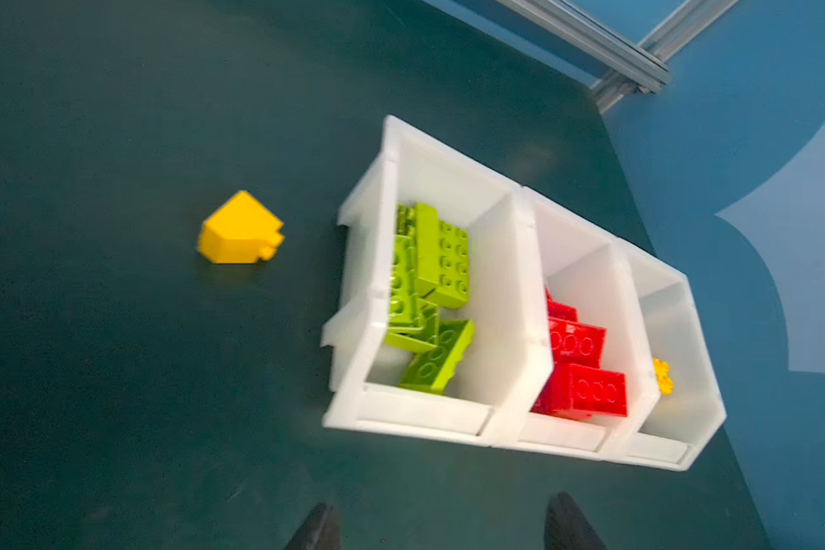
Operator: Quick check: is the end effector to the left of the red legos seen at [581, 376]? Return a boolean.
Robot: true
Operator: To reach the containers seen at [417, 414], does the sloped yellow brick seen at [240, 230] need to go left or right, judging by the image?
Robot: right
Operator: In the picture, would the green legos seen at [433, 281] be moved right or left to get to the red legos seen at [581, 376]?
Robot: right
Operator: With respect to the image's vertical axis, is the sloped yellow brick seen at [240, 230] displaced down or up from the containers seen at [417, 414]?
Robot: up
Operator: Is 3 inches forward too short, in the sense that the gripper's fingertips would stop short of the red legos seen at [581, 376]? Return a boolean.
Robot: true
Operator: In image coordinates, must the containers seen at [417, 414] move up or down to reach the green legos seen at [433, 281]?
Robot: up
